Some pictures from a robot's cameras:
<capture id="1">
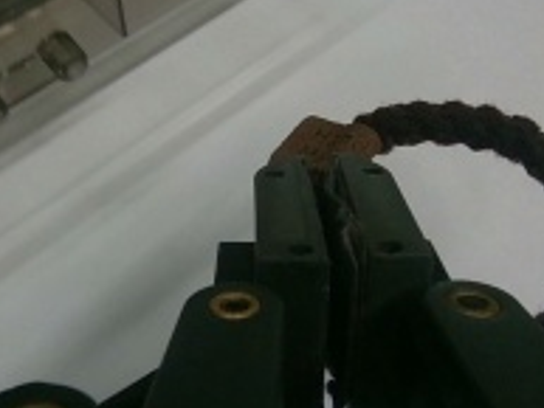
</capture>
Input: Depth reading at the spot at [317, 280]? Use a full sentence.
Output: Measured from the camera, the spot at [317, 280] is 0.077 metres away.
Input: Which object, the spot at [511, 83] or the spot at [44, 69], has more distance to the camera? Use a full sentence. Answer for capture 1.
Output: Of the spot at [511, 83] and the spot at [44, 69], the more distant from the viewpoint is the spot at [511, 83].
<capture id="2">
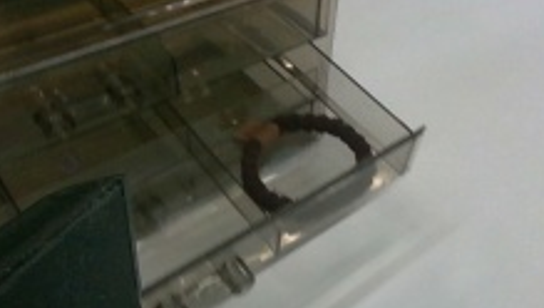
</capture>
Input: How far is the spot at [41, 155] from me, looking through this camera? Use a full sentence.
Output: The camera is separated from the spot at [41, 155] by 0.206 metres.
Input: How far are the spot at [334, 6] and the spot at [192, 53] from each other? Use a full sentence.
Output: As the crow flies, the spot at [334, 6] to the spot at [192, 53] is 0.072 metres.
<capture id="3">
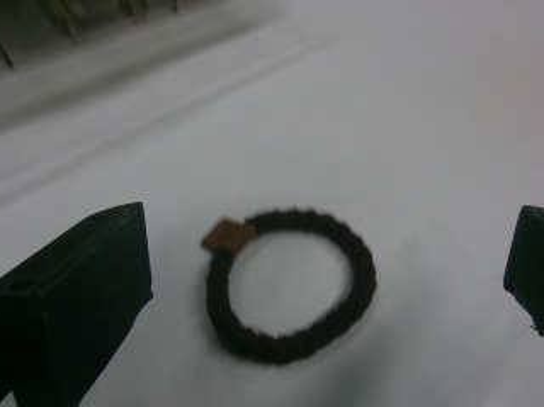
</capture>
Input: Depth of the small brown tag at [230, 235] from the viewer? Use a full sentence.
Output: The z-distance from the camera to the small brown tag at [230, 235] is 0.149 metres.
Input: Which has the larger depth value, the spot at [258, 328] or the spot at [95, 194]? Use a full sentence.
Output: Between the spot at [258, 328] and the spot at [95, 194], the greater distance from the camera belongs to the spot at [95, 194].
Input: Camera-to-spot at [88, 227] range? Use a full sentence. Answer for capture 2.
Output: The camera sees the spot at [88, 227] at a depth of 0.079 metres.
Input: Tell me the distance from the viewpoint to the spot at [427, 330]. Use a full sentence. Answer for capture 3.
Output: The distance between the lens and the spot at [427, 330] is 0.133 metres.
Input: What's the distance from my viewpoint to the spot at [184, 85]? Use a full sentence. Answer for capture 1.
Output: The spot at [184, 85] has a depth from the camera of 0.224 metres.
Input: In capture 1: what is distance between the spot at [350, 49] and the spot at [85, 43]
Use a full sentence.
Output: The Euclidean distance from the spot at [350, 49] to the spot at [85, 43] measures 0.106 metres.
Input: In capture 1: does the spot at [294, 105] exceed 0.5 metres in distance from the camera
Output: no
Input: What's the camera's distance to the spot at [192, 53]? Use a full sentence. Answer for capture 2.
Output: The depth of the spot at [192, 53] is 0.218 metres.
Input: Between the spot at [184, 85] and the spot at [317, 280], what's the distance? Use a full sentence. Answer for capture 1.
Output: The real-world distance between the spot at [184, 85] and the spot at [317, 280] is approximately 0.160 metres.
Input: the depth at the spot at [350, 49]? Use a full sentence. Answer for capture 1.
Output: From the lens, the spot at [350, 49] is about 0.236 metres away.
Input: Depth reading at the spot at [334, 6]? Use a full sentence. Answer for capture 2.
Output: In camera coordinates, the spot at [334, 6] has a depth of 0.249 metres.
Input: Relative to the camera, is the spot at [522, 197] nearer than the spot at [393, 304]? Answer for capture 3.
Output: no
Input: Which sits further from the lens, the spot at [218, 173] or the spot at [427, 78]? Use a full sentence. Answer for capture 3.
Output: Of the spot at [427, 78] and the spot at [218, 173], the one farther from the camera is the spot at [427, 78].
